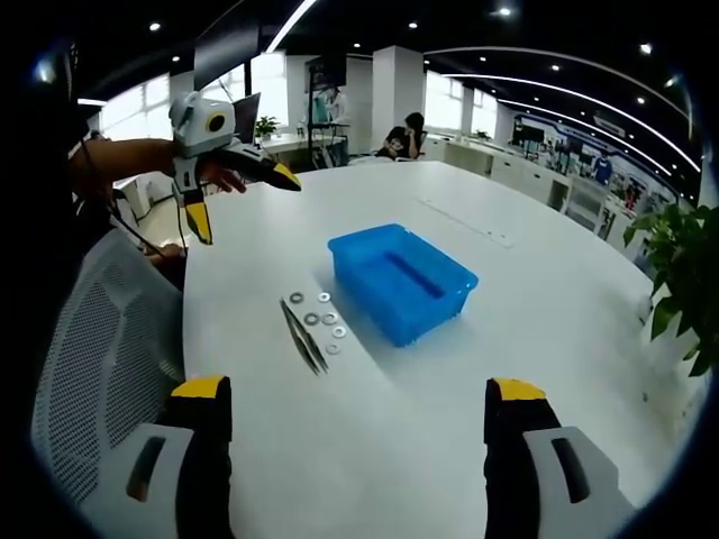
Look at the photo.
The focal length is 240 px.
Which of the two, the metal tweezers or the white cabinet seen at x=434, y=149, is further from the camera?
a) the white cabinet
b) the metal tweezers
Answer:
a
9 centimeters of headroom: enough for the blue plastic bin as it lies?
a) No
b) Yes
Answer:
b
